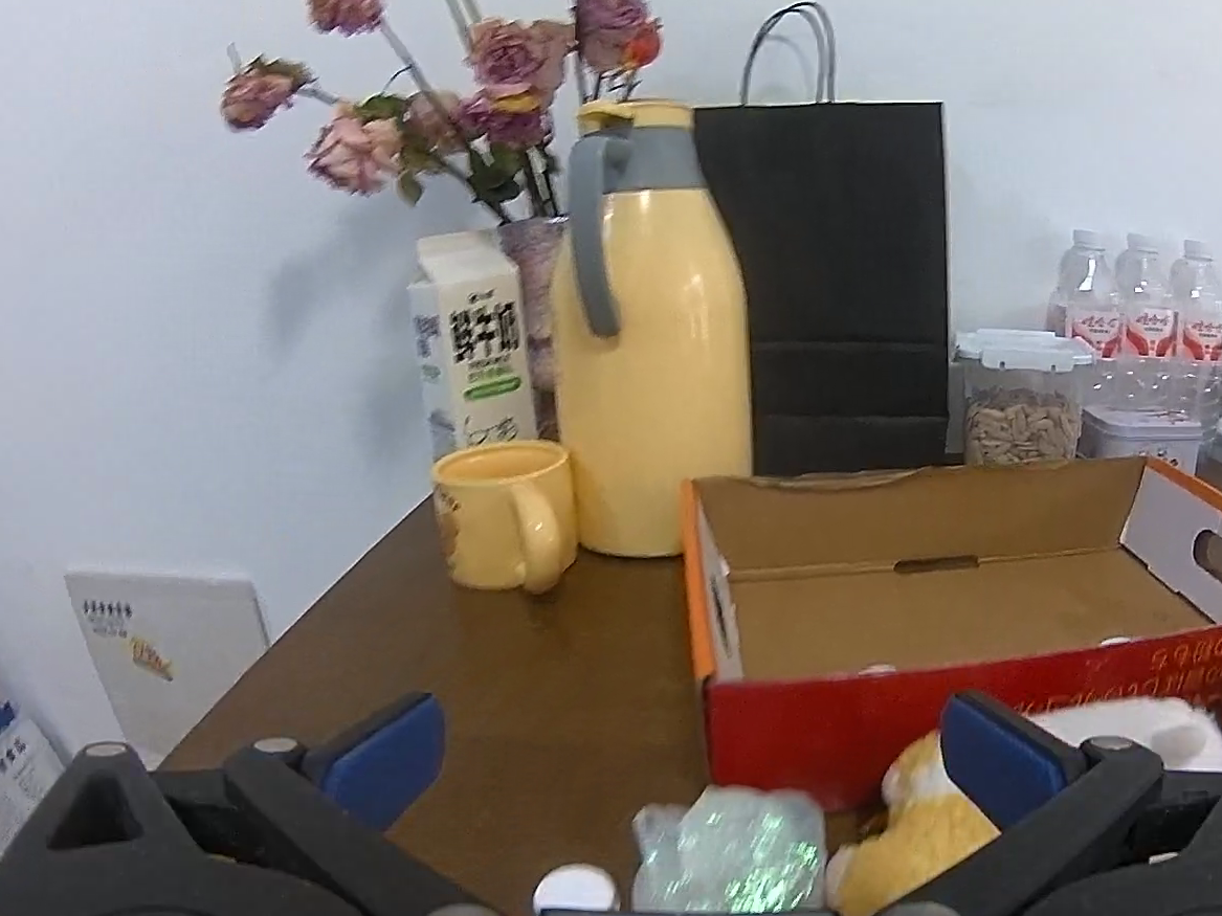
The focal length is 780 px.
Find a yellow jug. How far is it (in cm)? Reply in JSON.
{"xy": [649, 298], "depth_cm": 48.5}
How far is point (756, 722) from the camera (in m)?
0.270
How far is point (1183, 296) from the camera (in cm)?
64.6
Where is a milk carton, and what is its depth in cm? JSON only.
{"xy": [464, 298], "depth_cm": 57.0}
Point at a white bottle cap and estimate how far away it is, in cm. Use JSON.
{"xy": [574, 885], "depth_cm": 25.3}
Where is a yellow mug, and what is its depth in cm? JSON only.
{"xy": [504, 501], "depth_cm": 47.9}
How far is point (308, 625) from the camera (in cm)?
46.7
